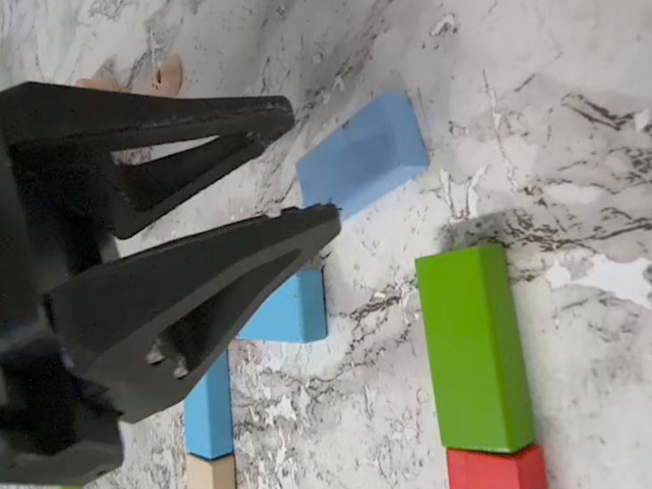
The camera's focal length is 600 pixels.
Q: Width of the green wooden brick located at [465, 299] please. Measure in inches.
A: 1.2
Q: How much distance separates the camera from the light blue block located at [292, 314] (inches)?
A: 10.4
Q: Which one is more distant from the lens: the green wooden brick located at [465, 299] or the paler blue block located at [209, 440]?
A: paler blue block
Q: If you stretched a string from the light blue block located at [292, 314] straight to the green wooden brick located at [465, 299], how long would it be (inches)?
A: 3.8
